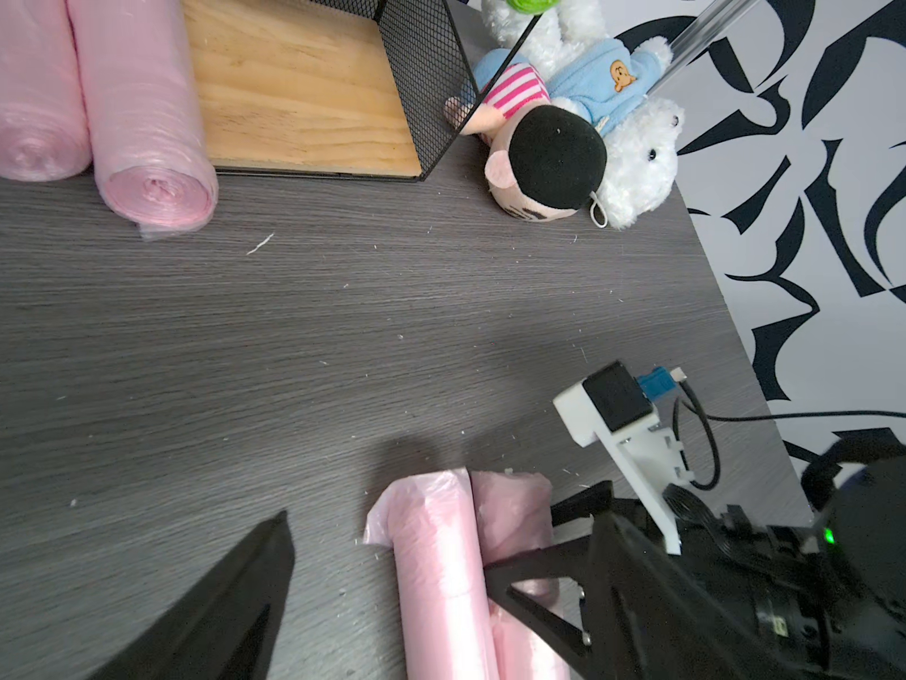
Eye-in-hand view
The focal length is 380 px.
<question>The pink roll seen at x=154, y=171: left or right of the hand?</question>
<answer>Left, judging by the image.</answer>
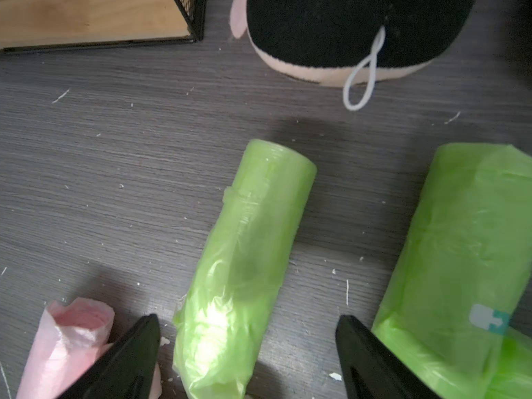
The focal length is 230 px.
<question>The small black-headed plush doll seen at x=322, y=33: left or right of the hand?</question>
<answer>Right, judging by the image.</answer>
